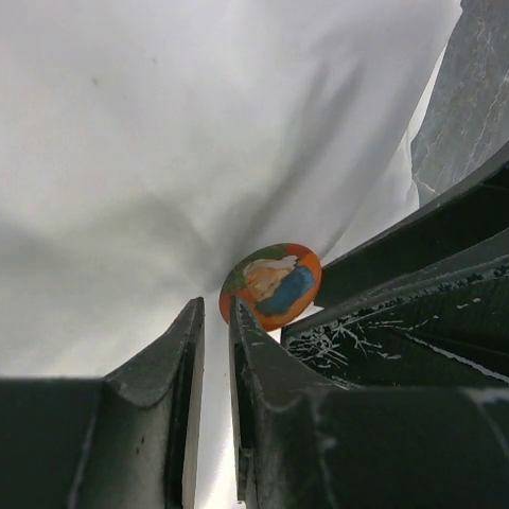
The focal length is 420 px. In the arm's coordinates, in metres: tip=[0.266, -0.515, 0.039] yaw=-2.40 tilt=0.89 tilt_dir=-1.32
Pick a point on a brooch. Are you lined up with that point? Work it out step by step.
Brooch: pixel (270, 284)
Spot straight below the gripper: (191, 297)
Gap right in the picture ≈ 0.022 m
Gap up in the picture ≈ 0.007 m
Picture right, in the arm's axes = (cos(yaw), sin(yaw)) = (cos(-2.40), sin(-2.40)) = (-0.737, -0.675)
Picture up, in the arm's axes = (-sin(yaw), cos(yaw)) = (0.675, -0.737)
Move = gap right × picture right + gap up × picture up = 0.022 × (-0.737, -0.675) + 0.007 × (0.675, -0.737) = (-0.011, -0.020) m
Goal = tip + move = (0.266, -0.515) + (-0.011, -0.020) = (0.255, -0.535) m
Length of the move = √((-0.011)² + (-0.020)²) = 0.023 m
Lined up (within 0.02 m)? 0.023 ≥ 0.02, so no
